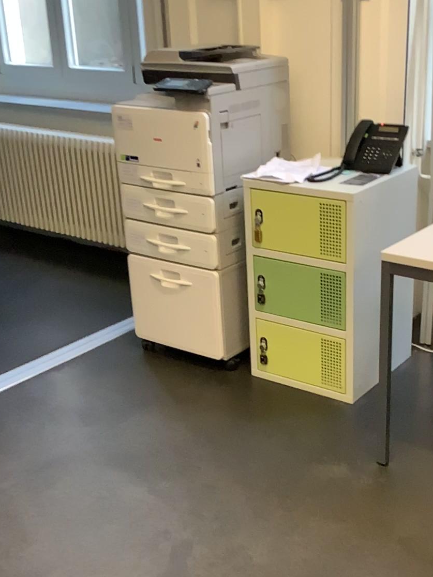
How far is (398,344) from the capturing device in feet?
10.6

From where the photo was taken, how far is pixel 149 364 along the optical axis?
3.48 m

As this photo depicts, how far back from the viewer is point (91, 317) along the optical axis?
398 centimetres

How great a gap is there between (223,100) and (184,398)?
44.8 inches

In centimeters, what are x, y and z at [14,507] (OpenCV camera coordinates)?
(-62, 67, 255)

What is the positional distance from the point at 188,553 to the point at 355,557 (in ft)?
1.52

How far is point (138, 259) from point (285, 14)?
1.17 m

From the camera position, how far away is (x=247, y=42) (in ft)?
11.7

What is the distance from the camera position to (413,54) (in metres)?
3.16

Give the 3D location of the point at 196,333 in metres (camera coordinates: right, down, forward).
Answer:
(-0.08, 0.18, 3.39)

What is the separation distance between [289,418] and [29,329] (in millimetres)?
1489

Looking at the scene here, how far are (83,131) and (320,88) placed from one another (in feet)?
5.96

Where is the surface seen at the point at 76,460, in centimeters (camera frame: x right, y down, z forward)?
(-47, 58, 279)

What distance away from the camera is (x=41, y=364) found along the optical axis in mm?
3512

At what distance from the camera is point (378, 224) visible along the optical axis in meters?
2.93

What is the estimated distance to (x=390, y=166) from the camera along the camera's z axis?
303 cm

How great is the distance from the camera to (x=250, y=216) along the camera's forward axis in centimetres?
316
